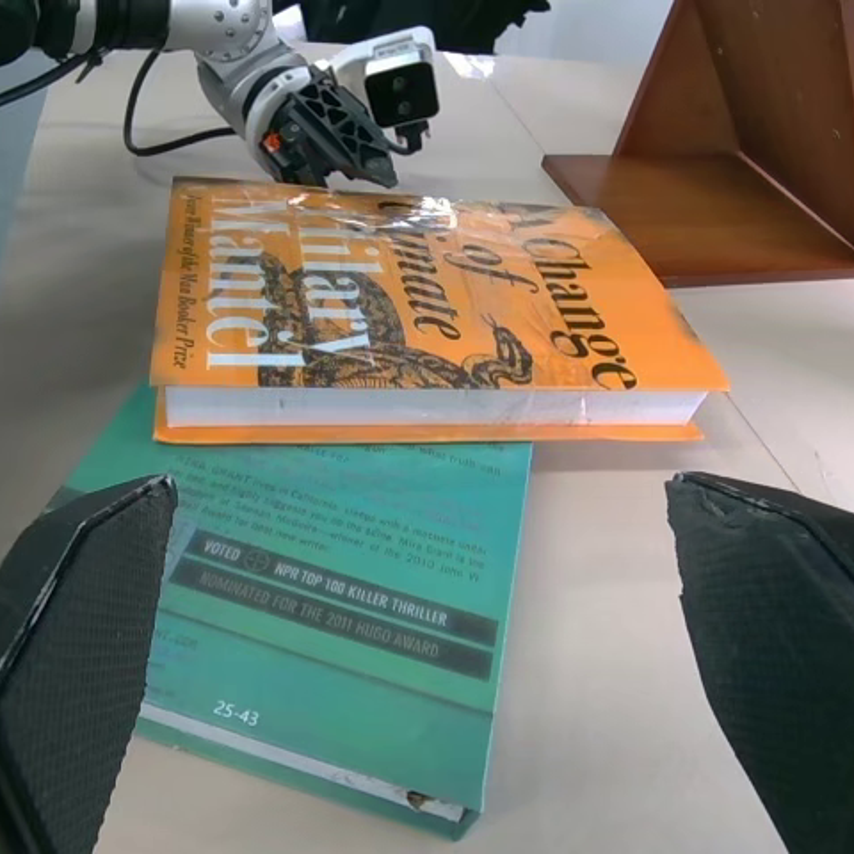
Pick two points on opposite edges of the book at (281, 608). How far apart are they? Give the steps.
Physical size: about 12.5 cm
Endpoints: (257, 773), (305, 448)
Size in the image = sqrt((305 - 257)^2 + (773 - 448)^2) = 329 px
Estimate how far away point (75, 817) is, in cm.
6.9
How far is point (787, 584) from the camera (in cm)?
7.2
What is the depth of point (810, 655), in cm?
6.8
